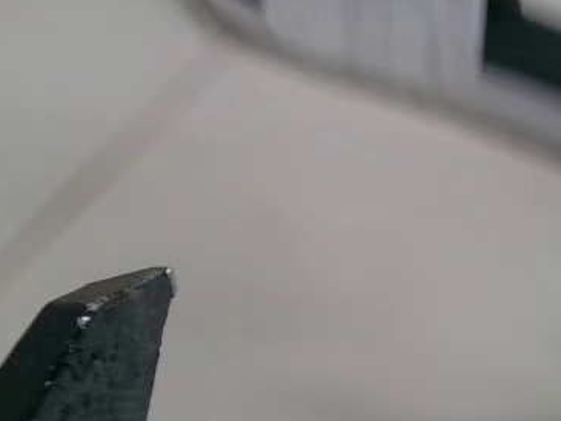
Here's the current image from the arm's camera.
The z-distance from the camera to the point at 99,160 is 25.3 centimeters.
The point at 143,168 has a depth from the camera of 25.3 centimeters.
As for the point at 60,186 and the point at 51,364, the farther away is the point at 60,186.
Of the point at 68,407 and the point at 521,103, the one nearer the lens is the point at 68,407.
